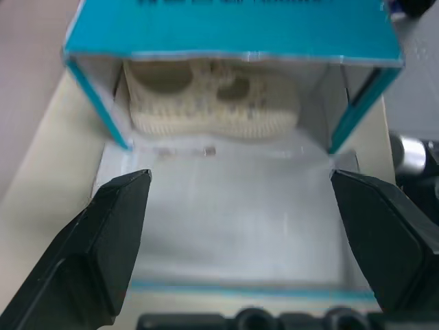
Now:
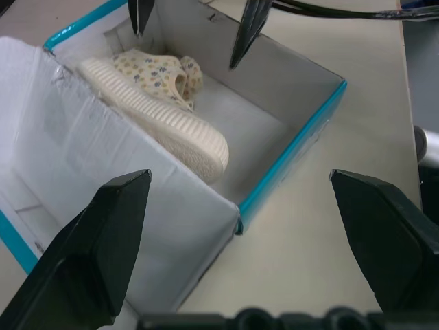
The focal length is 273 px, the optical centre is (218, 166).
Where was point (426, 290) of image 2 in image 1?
on the gripper
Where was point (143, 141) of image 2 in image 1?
moved
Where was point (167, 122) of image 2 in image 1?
moved
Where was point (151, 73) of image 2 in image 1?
moved
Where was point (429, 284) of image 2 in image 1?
on the gripper
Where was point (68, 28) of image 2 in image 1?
moved
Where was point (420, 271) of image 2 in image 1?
on the gripper
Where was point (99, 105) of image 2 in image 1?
moved
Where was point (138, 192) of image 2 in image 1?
on the gripper
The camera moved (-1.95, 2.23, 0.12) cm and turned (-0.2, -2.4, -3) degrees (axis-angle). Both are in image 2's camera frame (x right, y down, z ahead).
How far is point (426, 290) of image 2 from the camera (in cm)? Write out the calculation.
Match in image 1: it moves with the camera, so can't triangulate
Depth ~ 6.0 cm
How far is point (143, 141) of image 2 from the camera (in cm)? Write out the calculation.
Match in image 1: it moved, so can't triangulate
Depth ~ 15.8 cm
